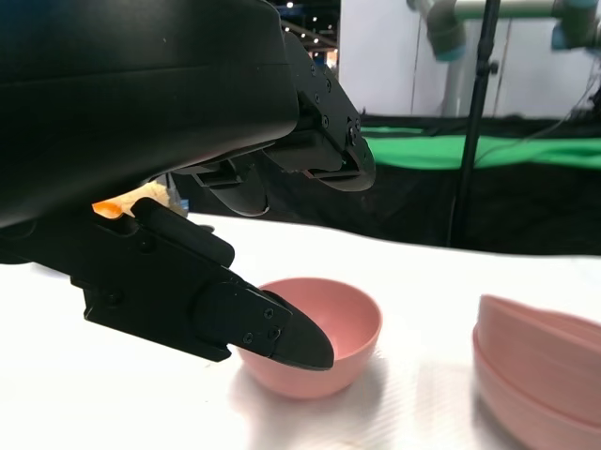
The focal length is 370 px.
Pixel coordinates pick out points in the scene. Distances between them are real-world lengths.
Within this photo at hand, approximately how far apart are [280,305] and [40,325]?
0.363 m

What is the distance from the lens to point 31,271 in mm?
467

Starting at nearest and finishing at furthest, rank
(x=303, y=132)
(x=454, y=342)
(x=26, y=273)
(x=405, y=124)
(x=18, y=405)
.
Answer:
1. (x=303, y=132)
2. (x=18, y=405)
3. (x=454, y=342)
4. (x=26, y=273)
5. (x=405, y=124)

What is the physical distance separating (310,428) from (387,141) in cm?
71.4

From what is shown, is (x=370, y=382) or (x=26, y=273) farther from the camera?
(x=26, y=273)

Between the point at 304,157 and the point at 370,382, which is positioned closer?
the point at 304,157

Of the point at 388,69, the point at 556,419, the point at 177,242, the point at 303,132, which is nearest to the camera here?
the point at 177,242

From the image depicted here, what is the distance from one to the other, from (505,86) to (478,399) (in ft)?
5.899

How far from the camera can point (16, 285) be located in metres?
0.432

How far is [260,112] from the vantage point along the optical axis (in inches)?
3.34

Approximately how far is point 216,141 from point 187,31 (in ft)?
0.069

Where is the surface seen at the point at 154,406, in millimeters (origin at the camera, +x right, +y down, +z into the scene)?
(-109, 132, 267)

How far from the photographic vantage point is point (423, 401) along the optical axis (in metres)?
0.271

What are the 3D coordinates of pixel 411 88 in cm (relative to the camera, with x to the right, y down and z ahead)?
(57.8, -74.5, 201.9)

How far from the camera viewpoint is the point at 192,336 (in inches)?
3.62

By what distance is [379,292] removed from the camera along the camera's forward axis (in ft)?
1.386

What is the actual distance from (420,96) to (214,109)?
2.131 m

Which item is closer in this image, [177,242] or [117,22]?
[117,22]

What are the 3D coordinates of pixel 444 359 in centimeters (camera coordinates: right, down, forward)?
(11.8, 11.4, 31.4)

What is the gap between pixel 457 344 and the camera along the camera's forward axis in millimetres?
334

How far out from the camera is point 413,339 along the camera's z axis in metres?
0.341

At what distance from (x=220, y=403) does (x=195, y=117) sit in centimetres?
25.2

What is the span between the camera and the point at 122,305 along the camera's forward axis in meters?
0.083
